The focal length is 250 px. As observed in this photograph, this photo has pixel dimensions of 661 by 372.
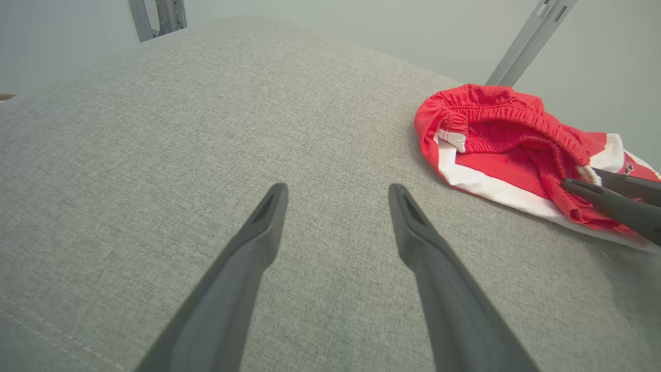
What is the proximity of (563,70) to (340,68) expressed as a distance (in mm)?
576

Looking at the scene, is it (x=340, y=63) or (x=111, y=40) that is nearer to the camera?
(x=340, y=63)

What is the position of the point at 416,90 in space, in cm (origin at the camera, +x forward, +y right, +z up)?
(30.6, 10.2, 10.5)

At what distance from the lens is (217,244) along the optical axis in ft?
0.461

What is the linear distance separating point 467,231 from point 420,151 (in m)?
0.078

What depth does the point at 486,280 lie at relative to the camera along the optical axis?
0.520ft

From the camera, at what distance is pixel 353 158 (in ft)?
0.658

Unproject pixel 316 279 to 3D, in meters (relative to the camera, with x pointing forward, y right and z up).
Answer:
(0.139, -0.008, -0.057)

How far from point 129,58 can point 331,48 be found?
226 millimetres

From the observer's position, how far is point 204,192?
0.157 meters

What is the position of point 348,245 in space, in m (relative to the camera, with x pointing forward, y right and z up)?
(0.155, 0.010, -0.042)

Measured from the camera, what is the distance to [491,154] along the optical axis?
0.224 metres

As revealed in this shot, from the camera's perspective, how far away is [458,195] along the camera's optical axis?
0.199m

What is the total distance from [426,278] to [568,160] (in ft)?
0.717

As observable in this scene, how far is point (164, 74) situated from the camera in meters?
0.223

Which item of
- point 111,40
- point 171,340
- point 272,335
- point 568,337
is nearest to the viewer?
point 171,340

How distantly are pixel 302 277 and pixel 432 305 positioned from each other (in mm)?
84

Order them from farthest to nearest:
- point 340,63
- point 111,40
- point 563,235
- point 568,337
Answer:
point 111,40 > point 340,63 > point 563,235 > point 568,337

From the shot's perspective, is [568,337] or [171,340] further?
[568,337]

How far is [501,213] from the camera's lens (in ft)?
0.643

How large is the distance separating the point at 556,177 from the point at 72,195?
1.129 feet

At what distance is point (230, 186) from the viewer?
16.3 centimetres

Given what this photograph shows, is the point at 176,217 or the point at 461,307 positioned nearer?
the point at 461,307
